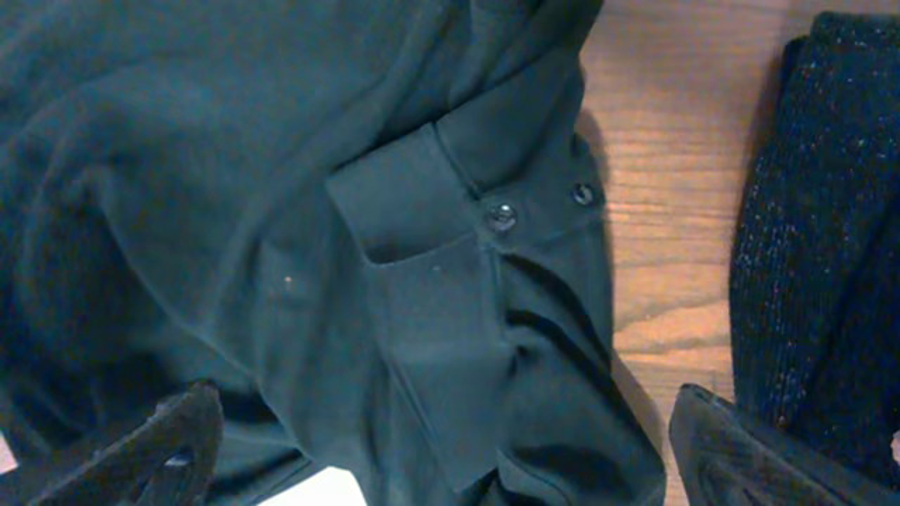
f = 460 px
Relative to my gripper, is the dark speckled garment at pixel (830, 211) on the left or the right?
Right.
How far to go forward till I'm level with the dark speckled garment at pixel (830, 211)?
Around 5.8in forward.
